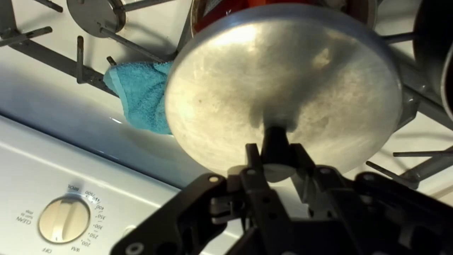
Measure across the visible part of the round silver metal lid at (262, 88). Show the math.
Real size ~ 13.4 cm
Endpoints: (165, 90), (402, 87)
Size in the image = sqrt((402 - 165)**2 + (90 - 87)**2) = 237 px
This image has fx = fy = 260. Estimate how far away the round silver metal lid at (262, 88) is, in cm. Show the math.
Depth = focal length * real size / size in the image = 260 * 13.4 / 237 = 14.7 cm
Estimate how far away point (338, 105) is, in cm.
15.2
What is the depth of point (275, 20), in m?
0.122
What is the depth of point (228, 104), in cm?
16.0
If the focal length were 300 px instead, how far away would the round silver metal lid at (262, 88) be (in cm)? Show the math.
Depth = focal length * real size / size in the image = 300 * 13.4 / 237 = 17.0 cm
